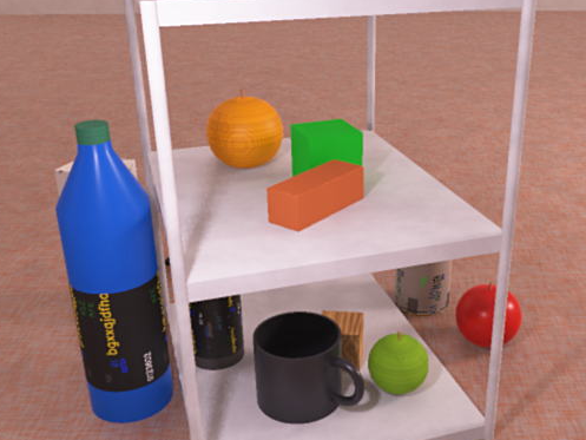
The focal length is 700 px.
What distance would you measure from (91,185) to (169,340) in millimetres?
297

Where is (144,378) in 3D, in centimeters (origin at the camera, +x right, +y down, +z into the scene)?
(-15.3, 16.3, 74.1)

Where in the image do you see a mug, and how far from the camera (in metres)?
(303, 378), 0.691 metres

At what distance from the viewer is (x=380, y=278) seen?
1021mm

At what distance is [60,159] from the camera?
5.170 feet

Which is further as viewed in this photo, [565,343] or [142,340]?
[565,343]

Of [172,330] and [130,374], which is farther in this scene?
[172,330]

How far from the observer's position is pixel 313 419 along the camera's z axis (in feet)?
2.34

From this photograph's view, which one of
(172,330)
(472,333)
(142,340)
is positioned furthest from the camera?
(172,330)

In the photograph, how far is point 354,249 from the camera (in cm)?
59.6

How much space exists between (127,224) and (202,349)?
0.19 meters

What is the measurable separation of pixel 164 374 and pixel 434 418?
0.29m

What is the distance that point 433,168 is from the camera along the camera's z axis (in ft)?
4.77

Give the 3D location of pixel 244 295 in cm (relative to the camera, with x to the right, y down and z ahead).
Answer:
(-6.5, 10.2, 95.8)

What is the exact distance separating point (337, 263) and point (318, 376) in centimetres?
16.6

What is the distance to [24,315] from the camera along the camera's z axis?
3.173ft

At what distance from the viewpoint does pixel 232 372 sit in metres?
0.80

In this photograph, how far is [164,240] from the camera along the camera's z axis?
1172 mm
